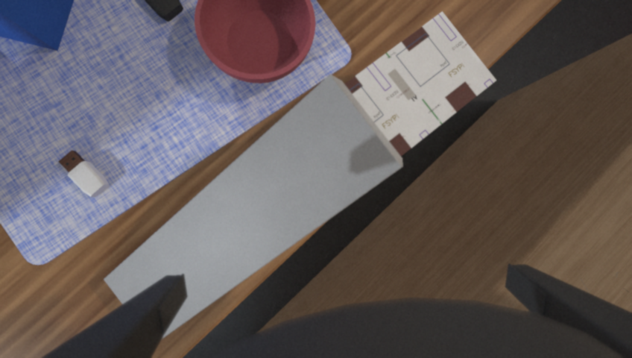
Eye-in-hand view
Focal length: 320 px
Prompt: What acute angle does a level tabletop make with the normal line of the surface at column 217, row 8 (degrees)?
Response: ~28°

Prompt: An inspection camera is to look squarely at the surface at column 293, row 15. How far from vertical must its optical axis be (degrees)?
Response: ~53°

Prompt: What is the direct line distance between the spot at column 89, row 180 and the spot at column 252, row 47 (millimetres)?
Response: ~149 mm

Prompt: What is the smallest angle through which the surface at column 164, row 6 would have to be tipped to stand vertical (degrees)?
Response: ~86°

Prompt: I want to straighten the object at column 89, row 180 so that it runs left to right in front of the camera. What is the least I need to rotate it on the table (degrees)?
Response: ~46°

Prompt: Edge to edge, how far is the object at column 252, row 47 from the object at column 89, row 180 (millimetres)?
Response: ~112 mm

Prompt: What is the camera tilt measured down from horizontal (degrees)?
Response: ~83°

